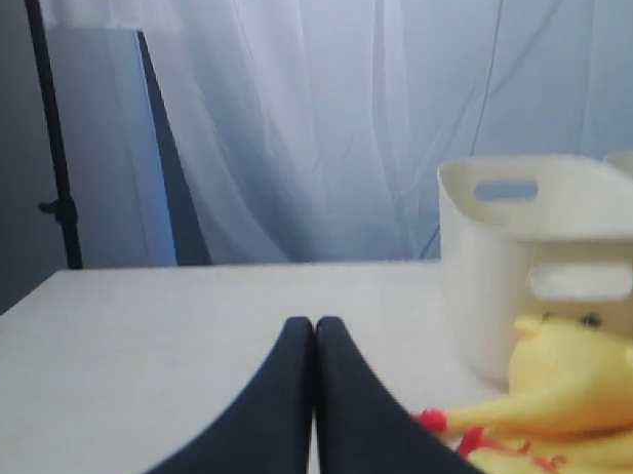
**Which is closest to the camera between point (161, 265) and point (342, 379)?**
point (342, 379)

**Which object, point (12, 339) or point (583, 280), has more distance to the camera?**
point (12, 339)

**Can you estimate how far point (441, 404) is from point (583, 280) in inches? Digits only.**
6.3

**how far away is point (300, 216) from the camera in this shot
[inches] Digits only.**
35.5

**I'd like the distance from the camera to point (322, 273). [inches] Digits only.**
27.5

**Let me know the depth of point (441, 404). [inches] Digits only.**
17.8

